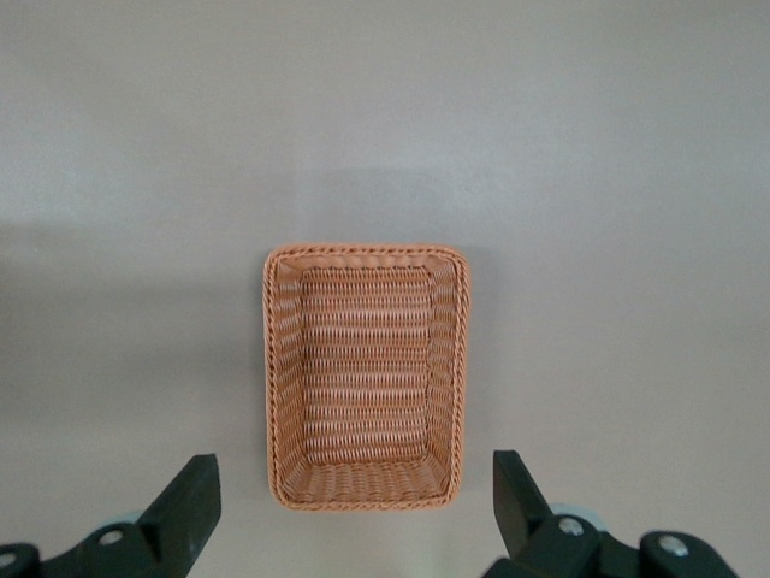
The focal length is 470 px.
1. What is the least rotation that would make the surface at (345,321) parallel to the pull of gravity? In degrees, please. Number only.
88
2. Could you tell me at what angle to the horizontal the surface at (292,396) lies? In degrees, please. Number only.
66
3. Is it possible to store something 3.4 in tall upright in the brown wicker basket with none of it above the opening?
No
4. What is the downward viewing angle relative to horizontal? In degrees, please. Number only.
82
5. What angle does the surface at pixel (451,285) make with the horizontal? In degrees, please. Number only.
68
